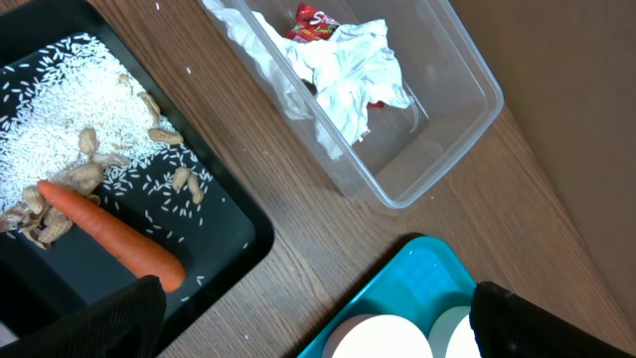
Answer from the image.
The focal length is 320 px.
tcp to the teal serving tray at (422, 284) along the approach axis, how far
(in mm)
227 millimetres ahead.
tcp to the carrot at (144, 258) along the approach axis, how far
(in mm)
138 millimetres ahead.
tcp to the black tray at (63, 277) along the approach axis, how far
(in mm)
131 millimetres ahead.
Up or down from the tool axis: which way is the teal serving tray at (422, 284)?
You'd move down.
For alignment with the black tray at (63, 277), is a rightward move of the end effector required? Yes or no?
no
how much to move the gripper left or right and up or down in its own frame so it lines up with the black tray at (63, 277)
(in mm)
The gripper should go 212 millimetres to the left and 117 millimetres down.
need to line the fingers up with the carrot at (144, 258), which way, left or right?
Left, no doubt.
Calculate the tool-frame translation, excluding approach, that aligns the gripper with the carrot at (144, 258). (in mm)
The alignment correction needed for the carrot at (144, 258) in the gripper frame is 144 millimetres to the left and 101 millimetres down.
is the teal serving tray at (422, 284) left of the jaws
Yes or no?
no
